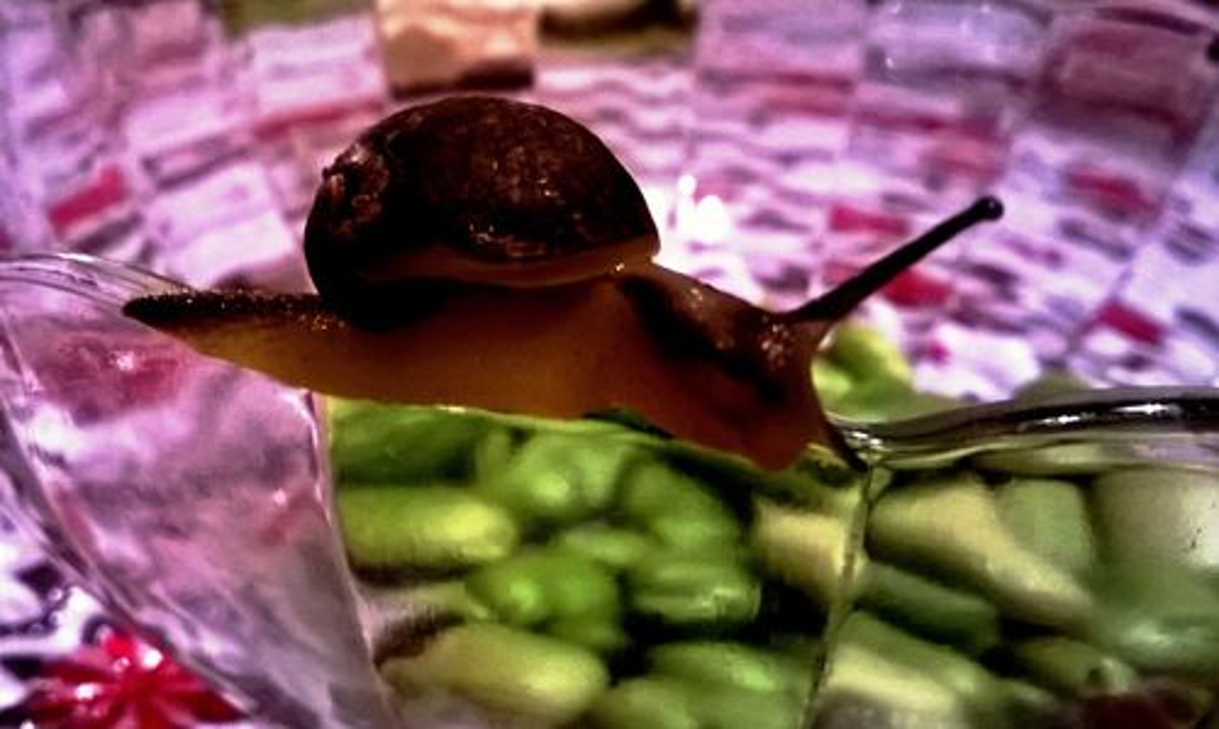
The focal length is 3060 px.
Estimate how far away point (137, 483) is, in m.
0.255
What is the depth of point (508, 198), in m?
0.236
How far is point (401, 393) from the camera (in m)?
0.243
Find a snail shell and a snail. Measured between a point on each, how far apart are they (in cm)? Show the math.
Snail shell: at (469, 208), depth ≈ 23.6 cm
Snail: at (520, 293), depth ≈ 24.3 cm
Offset in the image plane ≈ 0.7 cm
Depth offset = 24.3 - 23.6 = 0.7 cm
Total distance = √(offset in the image plane² + depth offset²) = √(0.7² + 0.7²) = 1.0 cm
